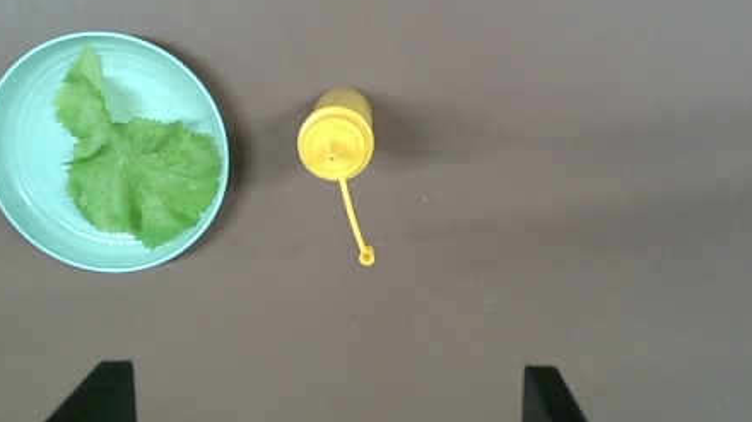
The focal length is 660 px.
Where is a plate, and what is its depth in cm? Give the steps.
Pixel: (147, 84)
Opposite edges: (105, 33), (105, 272)
Span in pixels = 272 − 33 = 239 px
Actual span ≈ 19.8 cm
Distance from the camera = focal length × actual span ÷ span in pixels = 660 × 19.8 ÷ 239 = 54.7 cm
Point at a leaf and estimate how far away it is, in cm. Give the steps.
Pixel: (141, 175)
Opposite edges: (56, 110), (199, 216)
Span in pixels = √((199 − 56)² + (216 − 110)²) = 178 px
Actual span ≈ 14.4 cm
Distance from the camera = focal length × actual span ÷ span in pixels = 660 × 14.4 ÷ 178 = 53.4 cm
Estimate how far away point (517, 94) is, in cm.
54.8
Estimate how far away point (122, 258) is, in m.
0.55
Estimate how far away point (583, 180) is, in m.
0.56
